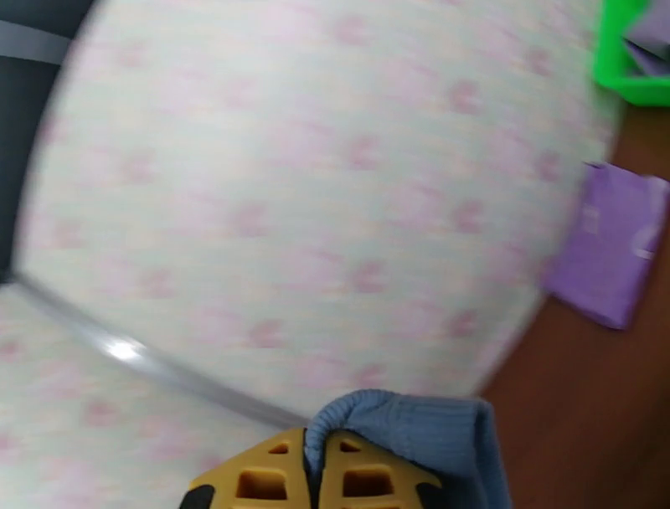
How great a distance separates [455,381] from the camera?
2.024 ft

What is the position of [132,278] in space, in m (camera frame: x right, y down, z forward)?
(-0.314, 0.023, 0.533)

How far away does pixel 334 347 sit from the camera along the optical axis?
1.910ft

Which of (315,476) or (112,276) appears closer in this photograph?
(315,476)

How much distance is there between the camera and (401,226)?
0.520 meters

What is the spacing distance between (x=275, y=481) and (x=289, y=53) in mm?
508

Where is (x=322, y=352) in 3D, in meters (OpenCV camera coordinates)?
(0.004, 0.148, 0.585)

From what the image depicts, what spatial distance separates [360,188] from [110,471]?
0.542 metres

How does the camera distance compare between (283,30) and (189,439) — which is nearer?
(283,30)

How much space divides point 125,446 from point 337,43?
0.656 meters

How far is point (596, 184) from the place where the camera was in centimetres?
42.3

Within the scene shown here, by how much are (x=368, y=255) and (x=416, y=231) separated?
3.29 inches

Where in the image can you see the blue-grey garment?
[419, 422]

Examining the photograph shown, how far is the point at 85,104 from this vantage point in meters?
0.434

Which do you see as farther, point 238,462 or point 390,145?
point 390,145

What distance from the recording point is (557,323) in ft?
1.549

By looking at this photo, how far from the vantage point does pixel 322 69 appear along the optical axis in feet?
1.456

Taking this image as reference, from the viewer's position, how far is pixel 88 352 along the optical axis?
1.638ft
